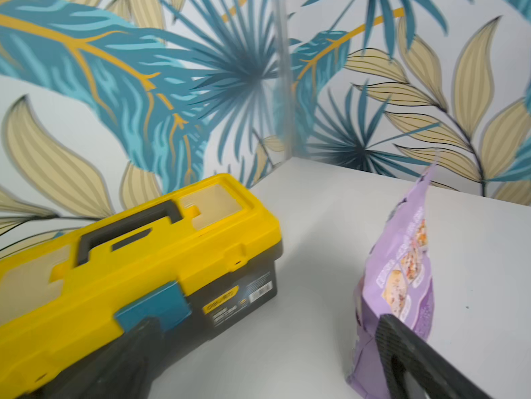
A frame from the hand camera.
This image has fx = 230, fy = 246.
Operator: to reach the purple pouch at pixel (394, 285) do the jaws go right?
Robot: Yes.
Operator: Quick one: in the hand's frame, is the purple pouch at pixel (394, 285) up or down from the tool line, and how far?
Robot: 7.9 cm down.
